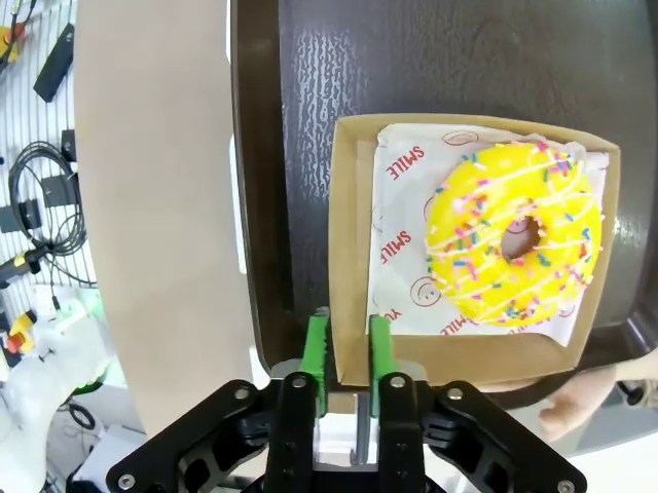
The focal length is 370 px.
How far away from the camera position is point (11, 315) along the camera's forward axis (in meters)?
0.693

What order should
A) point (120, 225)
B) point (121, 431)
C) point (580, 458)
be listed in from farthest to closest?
1. point (121, 431)
2. point (580, 458)
3. point (120, 225)

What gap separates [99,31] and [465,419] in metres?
0.548

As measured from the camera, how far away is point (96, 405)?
1.866m

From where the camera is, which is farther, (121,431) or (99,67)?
(121,431)

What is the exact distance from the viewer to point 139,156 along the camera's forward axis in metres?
0.411

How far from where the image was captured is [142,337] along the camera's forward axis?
1.621ft

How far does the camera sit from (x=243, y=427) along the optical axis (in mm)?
98

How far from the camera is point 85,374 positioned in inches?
23.65

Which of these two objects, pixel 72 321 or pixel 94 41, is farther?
pixel 72 321

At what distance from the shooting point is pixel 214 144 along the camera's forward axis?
1.313ft

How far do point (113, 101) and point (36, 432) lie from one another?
1.742 ft

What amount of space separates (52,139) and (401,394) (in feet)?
2.505

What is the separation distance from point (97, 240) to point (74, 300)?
0.983ft

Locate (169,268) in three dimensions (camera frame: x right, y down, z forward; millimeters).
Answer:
(-208, 17, 455)

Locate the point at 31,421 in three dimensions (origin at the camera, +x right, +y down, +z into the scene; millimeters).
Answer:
(-488, 272, 424)

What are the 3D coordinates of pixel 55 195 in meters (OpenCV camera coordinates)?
(-0.526, -0.114, 0.574)

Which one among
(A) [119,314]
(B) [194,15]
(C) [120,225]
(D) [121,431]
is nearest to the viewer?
(B) [194,15]

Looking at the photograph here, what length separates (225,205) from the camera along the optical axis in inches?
16.65

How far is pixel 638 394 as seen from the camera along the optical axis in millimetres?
909

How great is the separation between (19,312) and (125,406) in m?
1.426

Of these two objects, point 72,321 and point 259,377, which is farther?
point 72,321

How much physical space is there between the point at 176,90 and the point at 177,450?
1.352 ft
